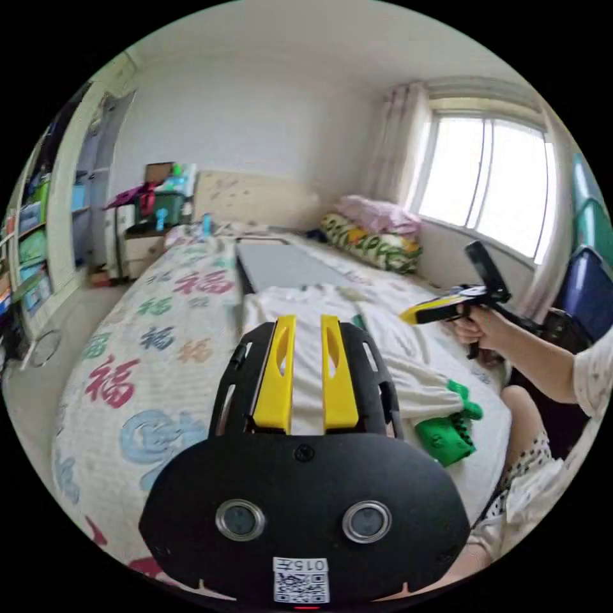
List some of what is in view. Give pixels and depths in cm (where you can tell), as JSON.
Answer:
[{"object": "white long sleeve shirt", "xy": [306, 301], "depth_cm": 69.8}, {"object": "quilt", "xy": [128, 358]}, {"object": "green cuff", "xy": [447, 438], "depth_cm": 24.1}]

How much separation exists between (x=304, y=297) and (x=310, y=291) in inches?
2.71

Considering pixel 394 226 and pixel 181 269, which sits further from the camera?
pixel 394 226

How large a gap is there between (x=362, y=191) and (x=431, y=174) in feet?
3.747

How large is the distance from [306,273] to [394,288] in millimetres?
683

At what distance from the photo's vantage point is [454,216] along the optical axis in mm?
1640

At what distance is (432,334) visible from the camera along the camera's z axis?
2.394ft

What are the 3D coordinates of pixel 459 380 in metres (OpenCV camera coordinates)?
(0.502, 0.227, 0.447)

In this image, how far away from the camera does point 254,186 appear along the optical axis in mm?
2039

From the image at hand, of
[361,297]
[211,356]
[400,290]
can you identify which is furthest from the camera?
[400,290]

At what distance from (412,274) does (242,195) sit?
2.420 metres

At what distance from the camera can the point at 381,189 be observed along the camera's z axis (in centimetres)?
217.3

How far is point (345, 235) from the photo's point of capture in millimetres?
1997

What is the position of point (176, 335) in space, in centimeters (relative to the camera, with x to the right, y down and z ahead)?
(-36.6, 6.4, 42.1)

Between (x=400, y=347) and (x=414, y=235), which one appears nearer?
(x=400, y=347)

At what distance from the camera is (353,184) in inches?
99.38

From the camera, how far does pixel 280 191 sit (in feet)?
7.269

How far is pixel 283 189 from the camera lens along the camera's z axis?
7.273 ft
